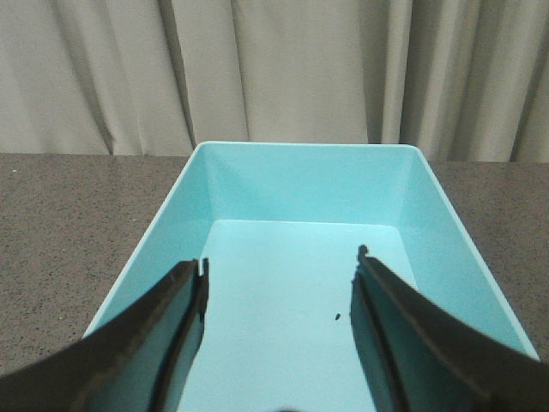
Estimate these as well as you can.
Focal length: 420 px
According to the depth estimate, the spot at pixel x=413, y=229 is 42.5cm from the camera.
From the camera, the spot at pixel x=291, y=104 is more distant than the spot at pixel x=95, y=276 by 20.0cm.
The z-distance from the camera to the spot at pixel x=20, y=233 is 49.8cm.
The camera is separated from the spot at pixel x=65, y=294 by 40.5cm.
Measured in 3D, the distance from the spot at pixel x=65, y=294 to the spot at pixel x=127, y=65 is 33.3cm.
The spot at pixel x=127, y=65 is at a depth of 59.4cm.
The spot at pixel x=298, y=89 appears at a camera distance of 61.4cm.
